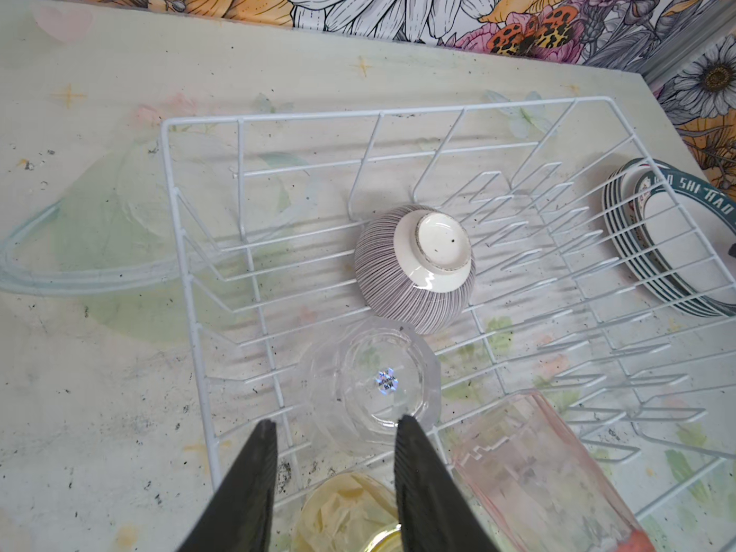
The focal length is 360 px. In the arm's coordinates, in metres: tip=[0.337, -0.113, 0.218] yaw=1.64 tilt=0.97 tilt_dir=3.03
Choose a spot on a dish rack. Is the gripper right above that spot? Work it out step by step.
Dish rack: at (642, 406)
Spot straight below the gripper: (266, 440)
Error right in the picture: about 0.389 m
Error up in the picture: about 0.024 m
Picture right, in the arm's axes = (cos(yaw), sin(yaw)) = (cos(1.64), sin(1.64)) = (-0.069, 0.998)
Picture up, in the arm's axes = (-sin(yaw), cos(yaw)) = (-0.998, -0.069)
Move = error right * picture right + error up * picture up = 0.389 * (-0.069, 0.998) + 0.024 * (-0.998, -0.069) = (-0.051, 0.387) m
Target = tip + move = (0.337, -0.113) + (-0.051, 0.387) = (0.286, 0.274) m
Length of the move = sqrt((-0.051)^2 + 0.387^2) = 0.390 m
Lined up (within 0.02 m)? 0.390 >= 0.02, so no
